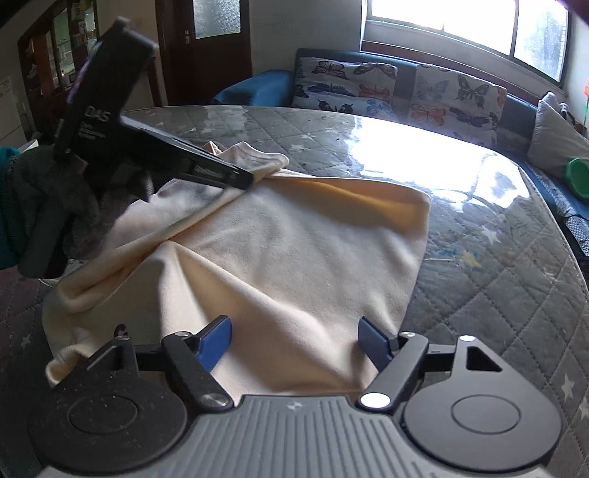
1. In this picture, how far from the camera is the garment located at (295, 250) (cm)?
The garment located at (295, 250) sits about 21.2 cm away.
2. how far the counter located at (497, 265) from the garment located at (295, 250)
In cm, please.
Around 19.4 cm, point to point.
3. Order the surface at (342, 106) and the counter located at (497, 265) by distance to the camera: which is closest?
Looks like the counter located at (497, 265).
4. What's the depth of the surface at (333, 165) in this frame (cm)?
Maybe 32.4 cm.
